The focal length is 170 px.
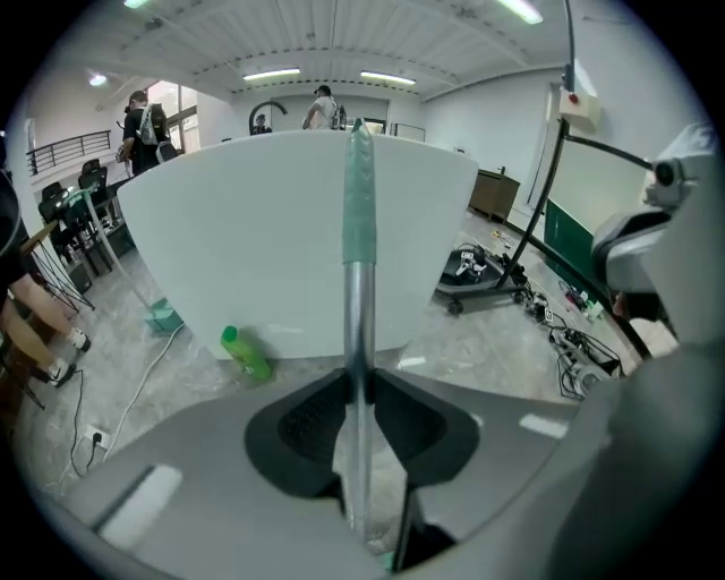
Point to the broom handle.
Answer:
[358, 272]

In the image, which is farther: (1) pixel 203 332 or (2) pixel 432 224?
(1) pixel 203 332

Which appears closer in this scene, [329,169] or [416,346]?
[329,169]

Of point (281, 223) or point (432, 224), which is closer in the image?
point (281, 223)

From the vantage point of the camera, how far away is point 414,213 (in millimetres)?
276

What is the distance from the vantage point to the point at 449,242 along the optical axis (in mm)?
331

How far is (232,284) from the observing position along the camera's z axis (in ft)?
0.947

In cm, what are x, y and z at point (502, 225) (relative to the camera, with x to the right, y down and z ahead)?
(218.6, -99.0, 210.8)

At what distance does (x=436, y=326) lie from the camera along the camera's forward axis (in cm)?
63.7

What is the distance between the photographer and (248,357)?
351 millimetres

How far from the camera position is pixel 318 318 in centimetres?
39.7

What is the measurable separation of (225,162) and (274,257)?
16.8cm

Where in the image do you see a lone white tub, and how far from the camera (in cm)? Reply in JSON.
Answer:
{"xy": [249, 249], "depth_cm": 25.7}

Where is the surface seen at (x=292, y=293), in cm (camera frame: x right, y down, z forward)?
(-13.7, 0.8, 33.5)

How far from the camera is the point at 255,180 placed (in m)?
0.196

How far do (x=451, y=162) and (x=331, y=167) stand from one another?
0.644 ft

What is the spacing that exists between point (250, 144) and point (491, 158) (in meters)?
3.756

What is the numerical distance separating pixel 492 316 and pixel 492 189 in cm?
243.4

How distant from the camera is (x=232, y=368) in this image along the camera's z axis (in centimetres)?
43.0
